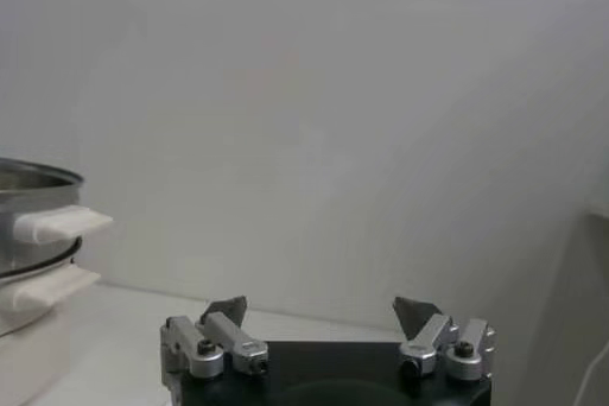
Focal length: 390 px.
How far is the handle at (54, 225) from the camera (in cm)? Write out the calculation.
Physical size ≈ 8.2 cm
Endpoints: (13, 233), (105, 216)
Size in the image = √((105 - 13)² + (233 - 216)²) = 94 px
Distance from the camera = focal length · physical size / size in the image = 390 · 8.2 / 94 = 34.0 cm
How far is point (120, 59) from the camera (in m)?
0.655
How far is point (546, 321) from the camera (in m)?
0.670
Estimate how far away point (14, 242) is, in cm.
32.3
